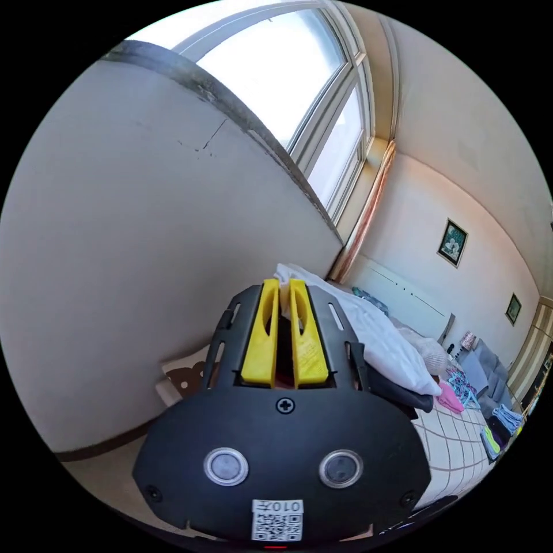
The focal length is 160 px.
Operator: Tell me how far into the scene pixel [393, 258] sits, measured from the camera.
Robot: 2.241 metres.
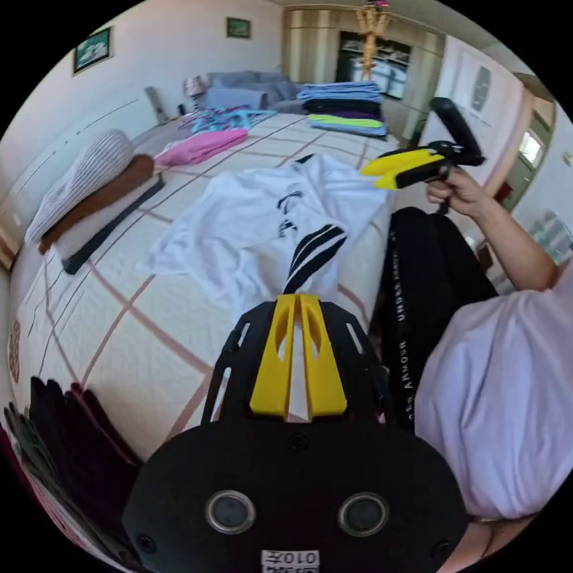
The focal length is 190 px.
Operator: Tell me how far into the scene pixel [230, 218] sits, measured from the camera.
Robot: 0.352 metres.
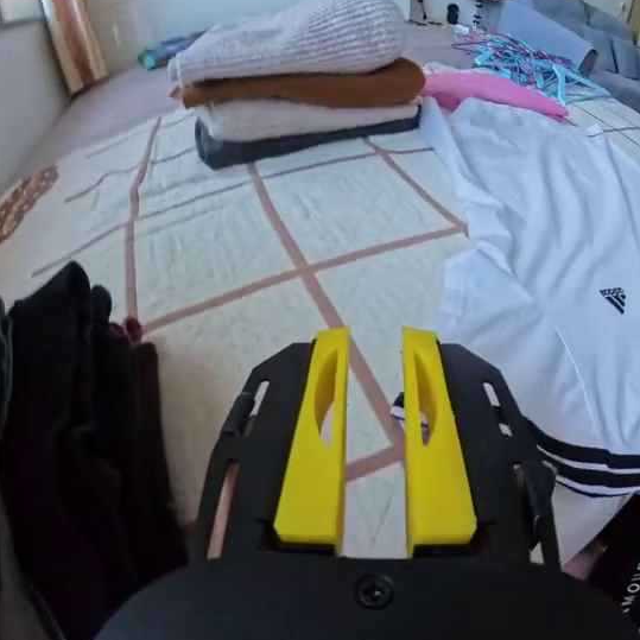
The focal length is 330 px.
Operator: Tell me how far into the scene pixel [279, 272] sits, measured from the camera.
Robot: 0.368 metres.
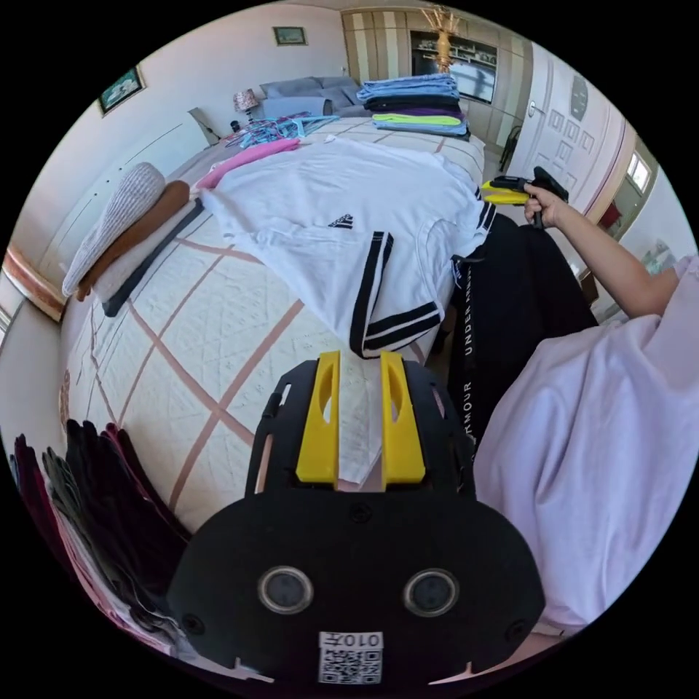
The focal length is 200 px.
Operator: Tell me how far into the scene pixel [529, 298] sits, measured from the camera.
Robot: 0.274 metres.
